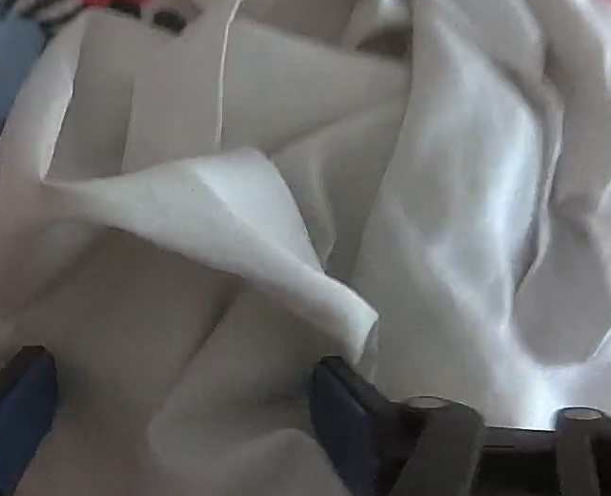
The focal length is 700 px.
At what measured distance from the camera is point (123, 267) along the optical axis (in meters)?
0.130

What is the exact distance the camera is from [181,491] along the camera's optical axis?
123 mm

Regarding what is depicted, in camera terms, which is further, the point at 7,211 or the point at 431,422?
the point at 7,211

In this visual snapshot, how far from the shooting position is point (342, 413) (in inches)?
4.51

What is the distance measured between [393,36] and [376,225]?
5.2cm

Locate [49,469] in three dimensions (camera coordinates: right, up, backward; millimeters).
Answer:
(-50, -45, -129)

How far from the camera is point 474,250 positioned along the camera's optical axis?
145 mm

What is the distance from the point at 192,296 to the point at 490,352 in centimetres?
6.2

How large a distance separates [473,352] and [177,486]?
6.3cm

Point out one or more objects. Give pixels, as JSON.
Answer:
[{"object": "crumpled pale grey garment", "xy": [417, 113]}, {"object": "thin white drawstring", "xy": [229, 37]}]

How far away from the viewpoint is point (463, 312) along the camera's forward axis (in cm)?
14.1

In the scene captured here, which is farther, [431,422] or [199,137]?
[199,137]

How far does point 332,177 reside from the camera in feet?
0.475

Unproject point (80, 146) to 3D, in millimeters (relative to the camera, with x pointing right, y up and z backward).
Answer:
(-48, 22, -144)

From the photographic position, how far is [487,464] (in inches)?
3.68

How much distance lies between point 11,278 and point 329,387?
63 millimetres

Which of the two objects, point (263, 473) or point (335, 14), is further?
point (335, 14)

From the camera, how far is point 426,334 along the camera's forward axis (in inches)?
5.56
